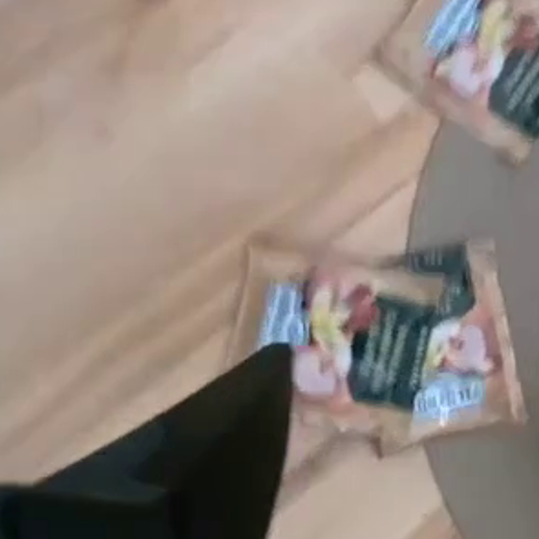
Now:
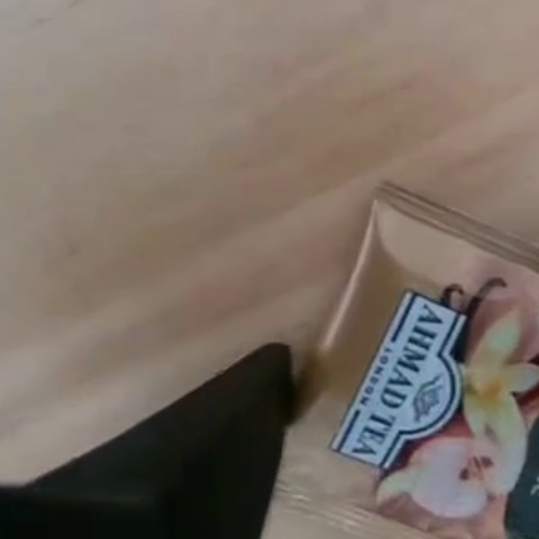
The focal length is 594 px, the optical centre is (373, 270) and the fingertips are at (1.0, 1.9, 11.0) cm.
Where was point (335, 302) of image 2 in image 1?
[240, 295]
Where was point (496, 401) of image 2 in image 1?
[329, 330]
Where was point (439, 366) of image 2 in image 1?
[295, 316]
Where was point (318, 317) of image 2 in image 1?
[234, 303]
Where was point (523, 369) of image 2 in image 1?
[339, 312]
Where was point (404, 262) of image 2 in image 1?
[270, 270]
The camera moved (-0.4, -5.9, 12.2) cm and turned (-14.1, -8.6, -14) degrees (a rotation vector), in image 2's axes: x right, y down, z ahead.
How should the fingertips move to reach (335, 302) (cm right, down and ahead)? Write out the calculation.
Match in image 1: (240, 295)
Lens distortion: small
With the camera's turn undone = (240, 295) rotated by (14.1, 8.6, 14) degrees = (344, 127)
Disparity in y = 127 - 302 = -175 px
Pixels from centre = 127 - 270 = -143 px
Depth = (focal length * move down - pixels from centre * move ahead) / disparity = (594 * (-5.9) - (-143) * 12.2) / (-175) = (-3504.6 - (-1744.6)) / (-175) = -1760 / (-175) = 10.1 cm
Right of the camera = (x - centre x) * depth / focal length = (335 - 373) * 10.1 / 594 = -0.6 cm
Down from the camera = (y - centre y) * depth / focal length = (302 - 270) * 10.1 / 594 = 0.5 cm
From the fingertips = (right, down, depth) - fingertips = (-0.6, 0.5, 10.1) - (1.0, 1.9, 11.0) = (-1.6, -1.4, -0.9) cm
If I closed now, would that point be between the fingertips? maybe
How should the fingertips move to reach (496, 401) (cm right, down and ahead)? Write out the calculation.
Match in image 1: (329, 330)
Lens distortion: small
With the camera's turn undone = (329, 330) rotated by (14.1, 8.6, 14) degrees = (423, 183)
Disparity in y = 183 - 401 = -218 px
Pixels from centre = 183 - 270 = -87 px
Depth = (focal length * move down - pixels from centre * move ahead) / disparity = (594 * (-5.9) - (-87) * 12.2) / (-218) = (-3504.6 - (-1061.4)) / (-218) = -2443.2 / (-218) = 11.2 cm
Right of the camera = (x - centre x) * depth / focal length = (496 - 373) * 11.2 / 594 = 2.3 cm
Down from the camera = (y - centre y) * depth / focal length = (401 - 270) * 11.2 / 594 = 2.5 cm
From the fingertips = (right, down, depth) - fingertips = (2.3, 2.5, 11.2) - (1.0, 1.9, 11.0) = (1.3, 0.6, 0.2) cm
If I closed now, would that point be between the fingertips? yes
